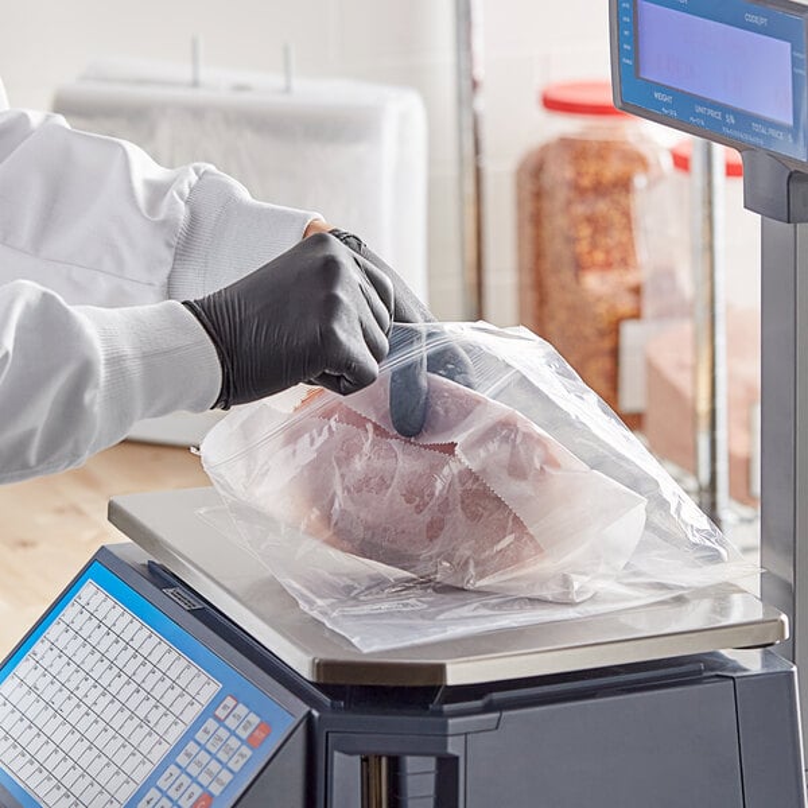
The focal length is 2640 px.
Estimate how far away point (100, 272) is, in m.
1.581
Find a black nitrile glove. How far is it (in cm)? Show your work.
Pixel: (414, 341)
Edge pixels: (352, 233), (422, 427)
Apparent span = √((422 - 352)² + (427 - 233)²) = 206 px
Physical span ≈ 10.4 cm
Depth = focal length · physical span / apparent span = 2640 · 10.4 / 206 = 133.3 cm
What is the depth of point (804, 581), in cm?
135.2
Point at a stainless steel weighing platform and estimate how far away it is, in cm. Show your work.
Pixel: (432, 660)
Edge pixels: (109, 515), (783, 638)
Apparent span = √((783 - 109)² + (638 - 515)²) = 685 px
Physical span ≈ 32.8 cm
Depth = focal length · physical span / apparent span = 2640 · 32.8 / 685 = 126.4 cm
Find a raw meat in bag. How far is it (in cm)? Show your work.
Pixel: (451, 494)
Edge pixels: (265, 449), (637, 540)
Apparent span = √((637 - 265)² + (540 - 449)²) = 383 px
Physical span ≈ 19.0 cm
Depth = focal length · physical span / apparent span = 2640 · 19.0 / 383 = 131.0 cm
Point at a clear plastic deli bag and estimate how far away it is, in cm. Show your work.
Pixel: (461, 497)
Edge pixels: (206, 469), (752, 570)
Apparent span = √((752 - 206)² + (570 - 469)²) = 555 px
Physical span ≈ 27.8 cm
Depth = focal length · physical span / apparent span = 2640 · 27.8 / 555 = 132.2 cm
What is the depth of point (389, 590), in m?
1.318
